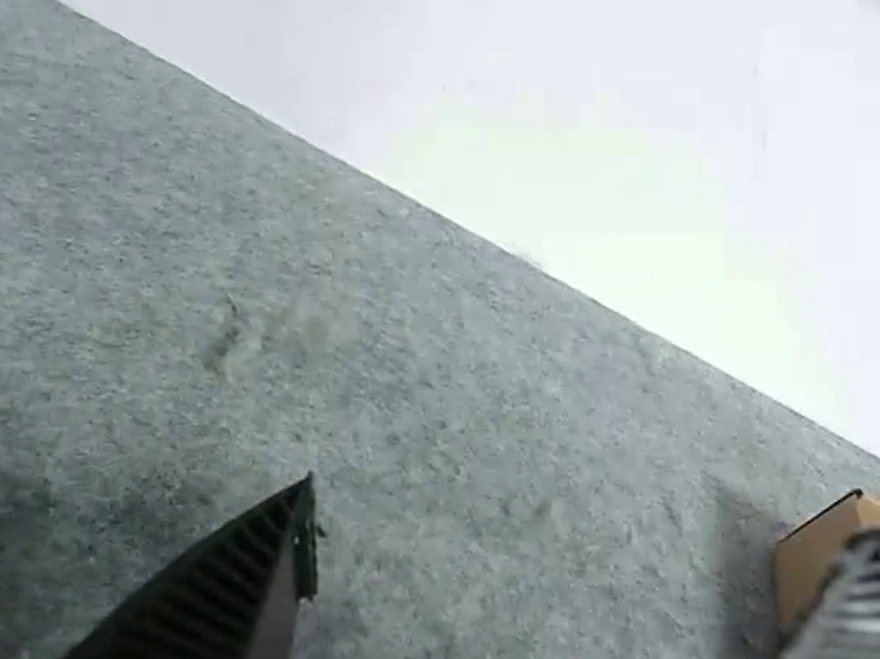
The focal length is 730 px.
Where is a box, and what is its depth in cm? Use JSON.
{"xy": [802, 559], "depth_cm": 32.4}
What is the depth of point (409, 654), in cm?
22.8
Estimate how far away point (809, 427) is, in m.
0.456
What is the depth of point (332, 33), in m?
0.405
